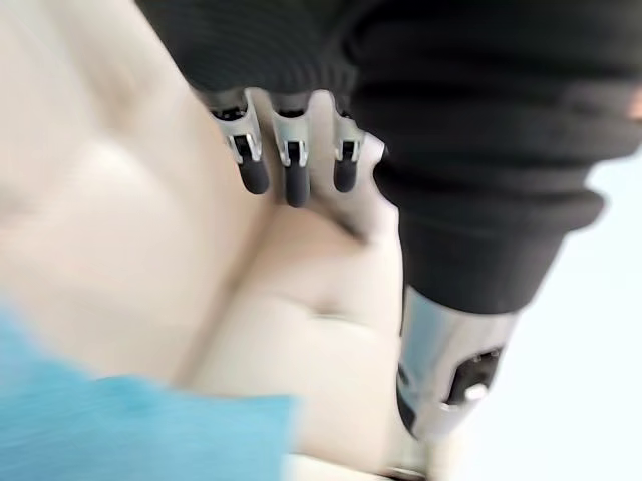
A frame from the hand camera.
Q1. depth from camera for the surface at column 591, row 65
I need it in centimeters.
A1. About 4.3 cm.

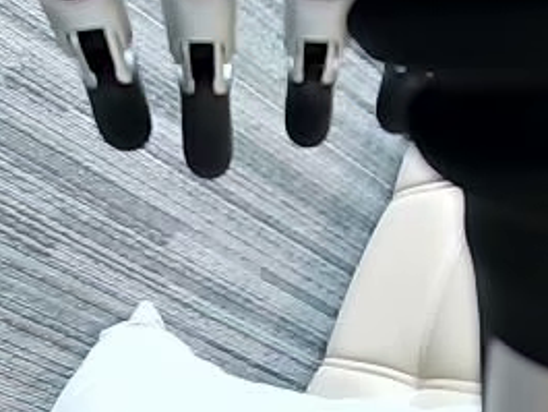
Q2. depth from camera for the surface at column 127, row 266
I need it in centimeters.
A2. About 60.5 cm.

